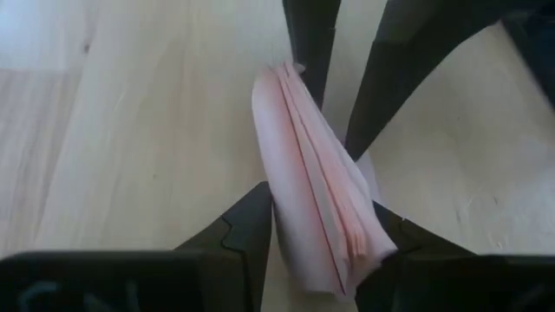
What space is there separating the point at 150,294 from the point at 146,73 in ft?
0.455

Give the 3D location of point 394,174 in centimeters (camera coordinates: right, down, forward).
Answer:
(6.0, 1.0, 14.4)

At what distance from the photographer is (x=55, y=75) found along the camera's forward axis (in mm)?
138

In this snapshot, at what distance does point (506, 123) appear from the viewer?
17.3 centimetres

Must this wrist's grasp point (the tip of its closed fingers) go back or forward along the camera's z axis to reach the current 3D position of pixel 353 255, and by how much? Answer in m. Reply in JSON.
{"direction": "back", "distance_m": 0.034}

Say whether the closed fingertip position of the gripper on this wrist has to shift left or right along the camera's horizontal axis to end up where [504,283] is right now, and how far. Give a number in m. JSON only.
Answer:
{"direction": "right", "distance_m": 0.019}

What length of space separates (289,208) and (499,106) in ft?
0.563

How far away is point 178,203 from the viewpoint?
0.121 m

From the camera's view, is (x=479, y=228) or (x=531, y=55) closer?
(x=479, y=228)

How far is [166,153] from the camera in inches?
5.09

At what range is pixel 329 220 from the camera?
0.081 meters

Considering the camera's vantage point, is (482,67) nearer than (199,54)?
No

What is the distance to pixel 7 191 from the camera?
0.367ft

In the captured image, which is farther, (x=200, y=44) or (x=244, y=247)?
(x=200, y=44)

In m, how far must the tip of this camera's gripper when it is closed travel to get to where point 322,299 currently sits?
0.040

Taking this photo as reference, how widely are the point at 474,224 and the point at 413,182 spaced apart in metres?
0.036

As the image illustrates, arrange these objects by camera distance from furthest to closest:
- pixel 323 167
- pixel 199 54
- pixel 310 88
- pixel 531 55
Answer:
pixel 531 55 > pixel 199 54 > pixel 310 88 > pixel 323 167

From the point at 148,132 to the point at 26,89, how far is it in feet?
0.204

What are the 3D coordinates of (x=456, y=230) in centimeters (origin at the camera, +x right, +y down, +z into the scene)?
(8.8, 3.7, 13.5)

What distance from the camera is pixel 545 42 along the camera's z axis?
0.182 metres

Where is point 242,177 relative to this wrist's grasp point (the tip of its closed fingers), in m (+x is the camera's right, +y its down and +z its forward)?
(-0.027, -0.008, 0.021)

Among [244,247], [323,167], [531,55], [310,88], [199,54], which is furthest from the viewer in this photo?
[531,55]

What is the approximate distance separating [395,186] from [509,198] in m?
0.066

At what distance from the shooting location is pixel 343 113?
0.508ft

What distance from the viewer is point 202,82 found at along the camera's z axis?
0.493 ft

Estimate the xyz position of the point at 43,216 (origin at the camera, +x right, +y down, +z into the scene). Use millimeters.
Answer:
(-93, 24, 110)
